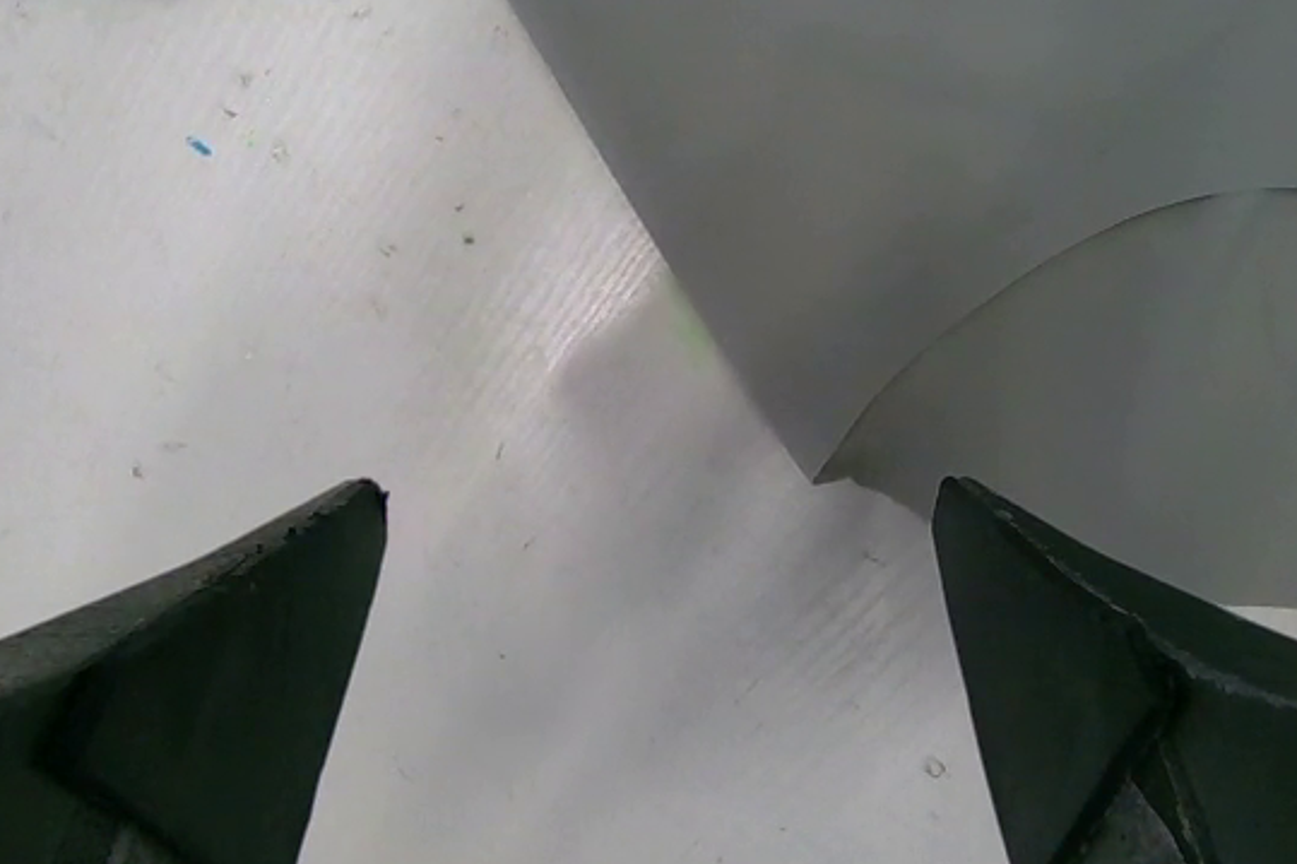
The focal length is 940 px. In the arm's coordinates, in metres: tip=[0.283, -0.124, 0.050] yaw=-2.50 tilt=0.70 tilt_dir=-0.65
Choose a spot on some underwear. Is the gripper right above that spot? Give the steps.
Underwear: at (1011, 116)
Spot straight below the gripper: (716, 427)
Gap right in the picture: about 0.053 m
Gap up in the picture: about 0.061 m
Picture right, in the arm's axes = (cos(yaw), sin(yaw)) = (cos(-2.50), sin(-2.50)) = (-0.801, -0.598)
Picture up, in the arm's axes = (-sin(yaw), cos(yaw)) = (0.598, -0.801)
Move = gap right * picture right + gap up * picture up = 0.053 * (-0.801, -0.598) + 0.061 * (0.598, -0.801) = (-0.006, -0.081) m
New position = tip + move = (0.283, -0.124) + (-0.006, -0.081) = (0.277, -0.205) m
Length of the move = sqrt((-0.006)^2 + (-0.081)^2) = 0.081 m
Lined up (within 0.02 m)? 0.081 >= 0.02, so no
